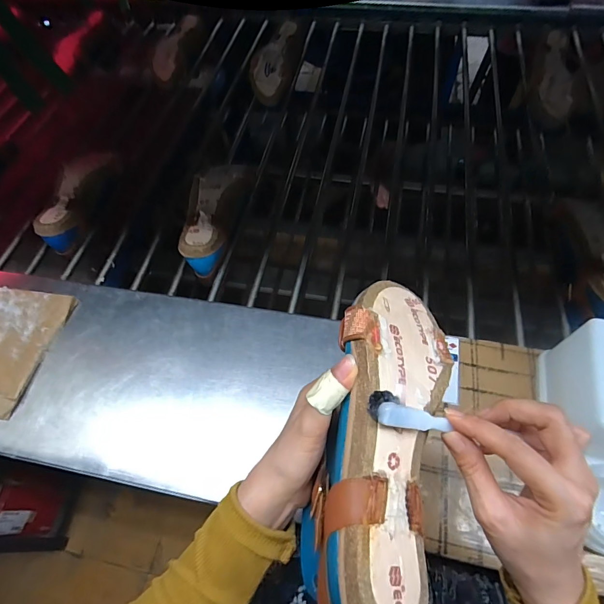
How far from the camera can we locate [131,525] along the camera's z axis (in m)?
1.10

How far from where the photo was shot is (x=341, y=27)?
102.6 centimetres

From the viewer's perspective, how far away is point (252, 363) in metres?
0.47

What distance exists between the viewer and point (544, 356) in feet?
1.44

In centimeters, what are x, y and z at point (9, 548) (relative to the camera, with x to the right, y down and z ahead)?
(-73.0, 61.6, 94.3)

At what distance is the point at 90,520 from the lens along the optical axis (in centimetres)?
110.0

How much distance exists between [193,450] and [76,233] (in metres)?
0.44

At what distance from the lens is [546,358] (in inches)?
17.04

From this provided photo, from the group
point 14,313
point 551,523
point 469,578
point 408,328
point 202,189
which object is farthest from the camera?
point 202,189

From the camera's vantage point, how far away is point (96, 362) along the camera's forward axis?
1.591 feet

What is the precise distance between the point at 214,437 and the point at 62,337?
0.844 feet

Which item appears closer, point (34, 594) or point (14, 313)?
point (14, 313)

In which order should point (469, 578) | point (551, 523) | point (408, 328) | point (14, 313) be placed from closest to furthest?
1. point (551, 523)
2. point (408, 328)
3. point (469, 578)
4. point (14, 313)

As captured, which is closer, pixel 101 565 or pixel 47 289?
pixel 47 289

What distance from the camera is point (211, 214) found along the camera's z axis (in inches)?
23.65

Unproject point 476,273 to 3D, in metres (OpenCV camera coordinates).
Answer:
(0.408, -0.066, 0.881)

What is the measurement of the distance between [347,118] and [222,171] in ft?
2.38

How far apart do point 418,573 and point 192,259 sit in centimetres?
47.7

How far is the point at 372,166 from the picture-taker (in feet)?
4.11

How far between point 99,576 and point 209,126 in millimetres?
1243

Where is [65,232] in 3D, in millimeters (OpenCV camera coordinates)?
(-392, -115, 626)

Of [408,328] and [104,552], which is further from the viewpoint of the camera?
[104,552]

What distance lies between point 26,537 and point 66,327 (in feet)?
2.73
